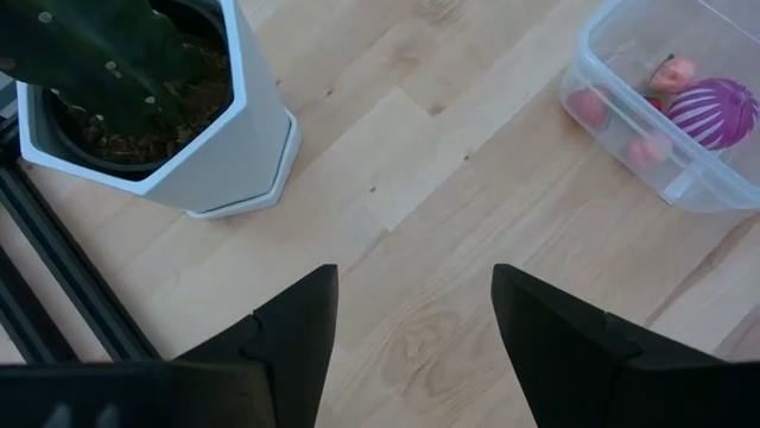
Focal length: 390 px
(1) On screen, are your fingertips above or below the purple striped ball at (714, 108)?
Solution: below
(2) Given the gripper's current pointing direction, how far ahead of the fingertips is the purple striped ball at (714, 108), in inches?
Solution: 7.8 in
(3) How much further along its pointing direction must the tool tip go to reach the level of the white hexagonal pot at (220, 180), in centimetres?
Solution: 14.9 cm
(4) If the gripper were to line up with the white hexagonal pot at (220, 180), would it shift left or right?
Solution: left
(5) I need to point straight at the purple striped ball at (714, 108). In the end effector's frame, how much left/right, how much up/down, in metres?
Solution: right by 0.235 m, up by 0.035 m
